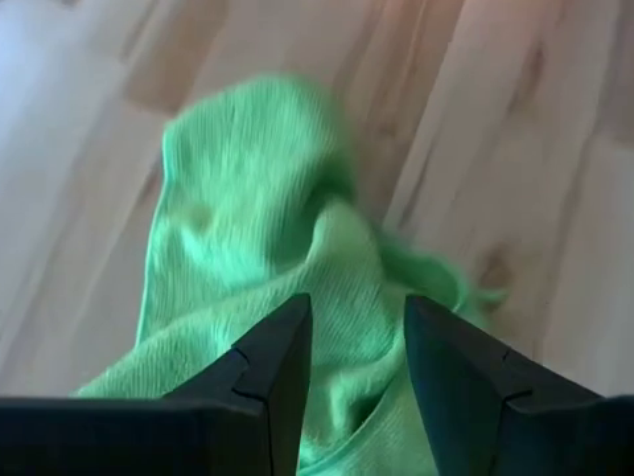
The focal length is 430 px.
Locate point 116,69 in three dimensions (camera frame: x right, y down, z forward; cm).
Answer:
(-11.9, -10.0, 25.5)

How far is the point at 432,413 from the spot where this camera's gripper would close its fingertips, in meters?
0.03

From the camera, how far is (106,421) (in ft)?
0.11

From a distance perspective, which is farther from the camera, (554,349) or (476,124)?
(476,124)

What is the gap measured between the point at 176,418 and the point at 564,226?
241mm

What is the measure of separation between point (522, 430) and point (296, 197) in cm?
15.1

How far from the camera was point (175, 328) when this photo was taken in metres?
0.19

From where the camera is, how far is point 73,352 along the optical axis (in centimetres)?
22.2

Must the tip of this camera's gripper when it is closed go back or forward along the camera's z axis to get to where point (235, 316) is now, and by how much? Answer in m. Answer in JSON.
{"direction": "forward", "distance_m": 0.070}

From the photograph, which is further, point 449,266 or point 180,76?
point 180,76

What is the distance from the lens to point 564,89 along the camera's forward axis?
0.24 meters

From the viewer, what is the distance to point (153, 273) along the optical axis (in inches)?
8.78

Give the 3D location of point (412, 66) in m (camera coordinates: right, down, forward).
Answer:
(0.056, -0.100, 0.249)

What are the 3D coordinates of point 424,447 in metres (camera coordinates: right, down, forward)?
(0.047, 0.092, 0.186)

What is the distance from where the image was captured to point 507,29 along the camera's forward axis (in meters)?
0.25

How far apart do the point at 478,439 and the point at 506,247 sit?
7.00 inches

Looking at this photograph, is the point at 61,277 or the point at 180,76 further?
the point at 180,76

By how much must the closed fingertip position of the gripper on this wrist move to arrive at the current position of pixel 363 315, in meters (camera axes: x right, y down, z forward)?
(0.008, 0.012, 0.067)

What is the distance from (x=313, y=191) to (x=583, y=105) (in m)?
0.17

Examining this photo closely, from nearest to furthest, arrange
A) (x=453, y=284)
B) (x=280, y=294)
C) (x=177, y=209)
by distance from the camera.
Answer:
(x=280, y=294) < (x=453, y=284) < (x=177, y=209)

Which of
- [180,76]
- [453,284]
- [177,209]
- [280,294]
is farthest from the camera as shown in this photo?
[180,76]

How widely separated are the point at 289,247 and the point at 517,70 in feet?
0.56

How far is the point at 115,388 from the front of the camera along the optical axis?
0.20 meters

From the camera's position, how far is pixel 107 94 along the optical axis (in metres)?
0.25

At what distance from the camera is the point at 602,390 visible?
8.25 inches

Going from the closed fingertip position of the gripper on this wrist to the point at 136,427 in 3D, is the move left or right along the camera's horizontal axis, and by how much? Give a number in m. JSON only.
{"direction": "left", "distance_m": 0.026}

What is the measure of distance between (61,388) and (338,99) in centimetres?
21.4
